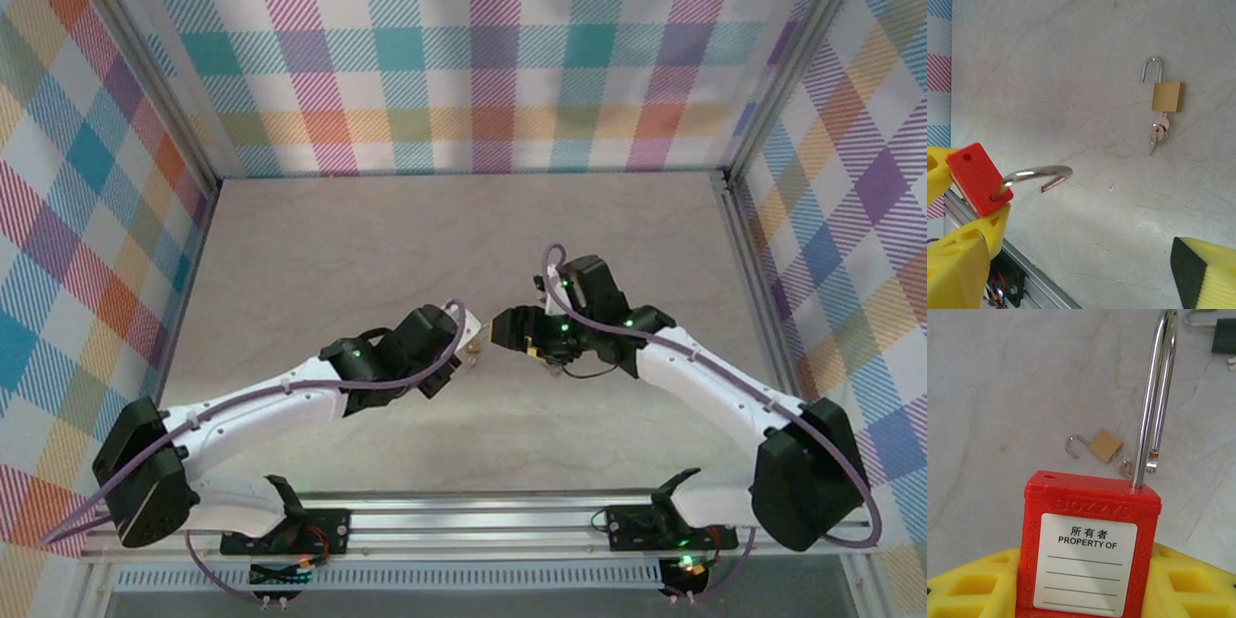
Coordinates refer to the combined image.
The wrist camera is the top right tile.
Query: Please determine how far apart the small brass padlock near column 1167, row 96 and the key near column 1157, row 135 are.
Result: 3 centimeters
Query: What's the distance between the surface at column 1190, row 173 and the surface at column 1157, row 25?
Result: 13 centimeters
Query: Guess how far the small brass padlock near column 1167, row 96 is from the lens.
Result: 21 centimeters
